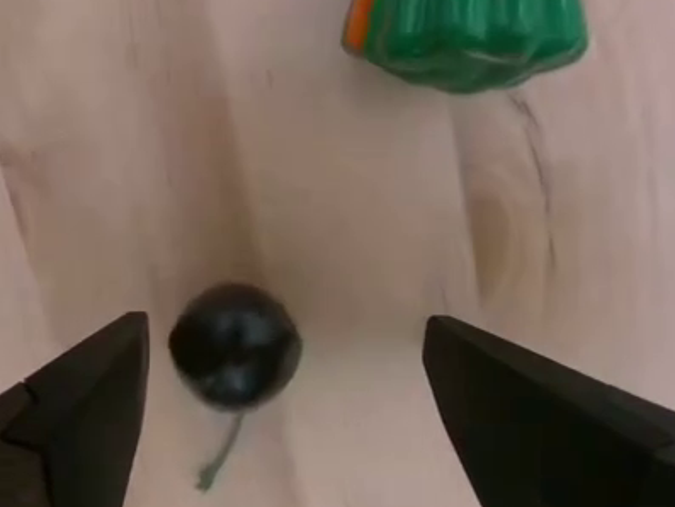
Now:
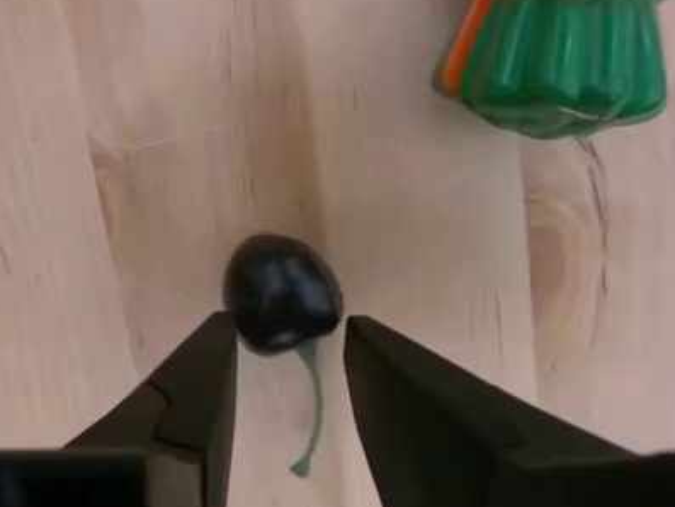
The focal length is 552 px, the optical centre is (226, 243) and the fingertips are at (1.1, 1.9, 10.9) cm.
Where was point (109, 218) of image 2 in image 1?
[23, 221]
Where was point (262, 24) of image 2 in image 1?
[165, 1]
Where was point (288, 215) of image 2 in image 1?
[211, 206]
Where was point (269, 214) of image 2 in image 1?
[191, 205]
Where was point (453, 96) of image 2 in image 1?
[361, 53]
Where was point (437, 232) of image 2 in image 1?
[372, 211]
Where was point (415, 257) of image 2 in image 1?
[351, 241]
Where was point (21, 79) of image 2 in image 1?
out of view
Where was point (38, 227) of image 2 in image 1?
out of view
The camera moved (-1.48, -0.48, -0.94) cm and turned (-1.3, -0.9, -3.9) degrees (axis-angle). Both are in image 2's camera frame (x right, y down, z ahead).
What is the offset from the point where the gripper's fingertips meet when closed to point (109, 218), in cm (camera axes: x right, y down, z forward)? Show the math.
In image 1: (23, 221)
Lens distortion: small
Corrected for the turn = (23, 221) rotated by (1.3, 0.9, 3.9) degrees = (35, 195)
Shift in x = 35 - 109 = -74 px
Pixels from centre = 35 - 226 = -191 px
Depth = (focal length · move right - pixels from centre · move ahead) / shift = (552 · (-1.48) - (-191) · (-0.94)) / (-74) = (-816.96 - 179.54) / (-74) = -996.5 / (-74) = 13.5 cm
Right of the camera = (x - centre x) · depth / focal length = (109 - 226) · 13.5 / 552 = -2.9 cm
Down from the camera = (y - centre y) · depth / focal length = (218 - 243) · 13.5 / 552 = -0.6 cm
Offset = (right, down, depth) - fingertips = (-2.9, -0.6, 13.5) - (1.1, 1.9, 10.9) = (-4.0, -2.5, 2.6) cm
Between the fingers? no
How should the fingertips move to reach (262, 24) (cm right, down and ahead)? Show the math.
In image 1: (165, 1)
Lens distortion: small
Corrected for the turn = (165, 1) rotated by (1.3, 0.9, 3.9) degrees = (190, -17)
Shift in x = 190 - 262 = -72 px
Pixels from centre = 190 - 226 = -36 px
Depth = (focal length · move right - pixels from centre · move ahead) / shift = (552 · (-1.48) - (-36) · (-0.94)) / (-72) = (-816.96 - 33.84) / (-72) = -850.8 / (-72) = 11.8 cm
Right of the camera = (x - centre x) · depth / focal length = (262 - 226) · 11.8 / 552 = 0.8 cm
Down from the camera = (y - centre y) · depth / focal length = (24 - 243) · 11.8 / 552 = -4.7 cm
Offset = (right, down, depth) - fingertips = (0.8, -4.7, 11.8) - (1.1, 1.9, 10.9) = (-0.3, -6.6, 0.9) cm
Between the fingers? no
